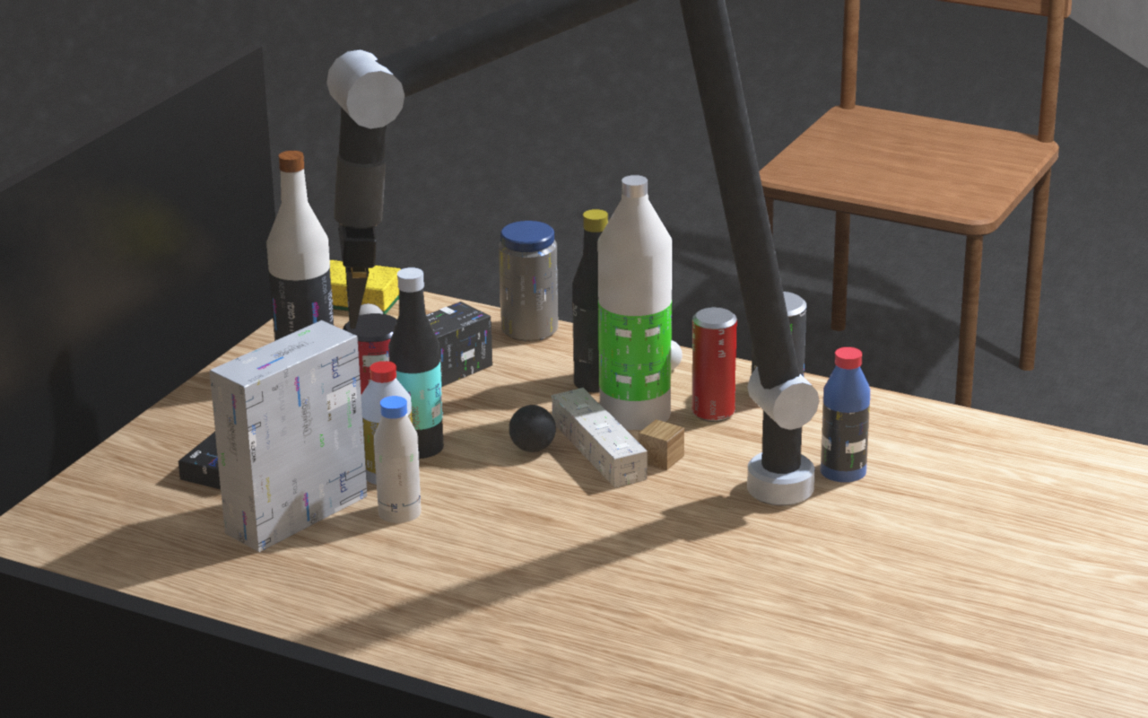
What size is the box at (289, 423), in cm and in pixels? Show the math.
Real span ~ 22.2 cm
Opposite edges: (281, 339), (300, 531)
Span in the image = sqrt((300 - 281)**2 + (531 - 339)**2) = 193 px
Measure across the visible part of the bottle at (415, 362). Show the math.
Real span ~ 5.3 cm
Opposite edges: (394, 364), (439, 361)
Span in the image = sqrt((439 - 394)**2 + (364 - 361)**2) = 45 px
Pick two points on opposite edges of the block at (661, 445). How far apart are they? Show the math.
Real span ~ 5.6 cm
Opposite edges: (661, 421), (661, 468)
Span in the image = 468 - 421 = 47 px
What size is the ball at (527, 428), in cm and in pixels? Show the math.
Real span ~ 5.5 cm
Opposite edges: (508, 428), (555, 428)
Span in the image = 555 - 508 = 47 px
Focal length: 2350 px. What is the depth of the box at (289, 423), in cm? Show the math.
Depth = focal length * real span / span in the image = 2350 * 22.2 / 193 = 270.3 cm
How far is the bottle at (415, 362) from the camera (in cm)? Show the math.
Depth = focal length * real span / span in the image = 2350 * 5.3 / 45 = 276.8 cm
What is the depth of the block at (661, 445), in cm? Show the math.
Depth = focal length * real span / span in the image = 2350 * 5.6 / 47 = 280.0 cm
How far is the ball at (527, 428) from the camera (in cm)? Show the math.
Depth = focal length * real span / span in the image = 2350 * 5.5 / 47 = 275.0 cm
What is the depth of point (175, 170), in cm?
305.6
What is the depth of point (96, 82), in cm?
584.7
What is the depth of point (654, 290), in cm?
278.2
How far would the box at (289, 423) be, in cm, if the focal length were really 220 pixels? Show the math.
Depth = focal length * real span / span in the image = 220 * 22.2 / 193 = 25.3 cm
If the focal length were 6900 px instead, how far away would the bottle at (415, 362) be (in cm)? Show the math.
Depth = focal length * real span / span in the image = 6900 * 5.3 / 45 = 812.7 cm
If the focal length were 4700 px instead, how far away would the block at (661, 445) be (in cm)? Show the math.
Depth = focal length * real span / span in the image = 4700 * 5.6 / 47 = 560.0 cm
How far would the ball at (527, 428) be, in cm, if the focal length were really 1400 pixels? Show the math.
Depth = focal length * real span / span in the image = 1400 * 5.5 / 47 = 163.8 cm
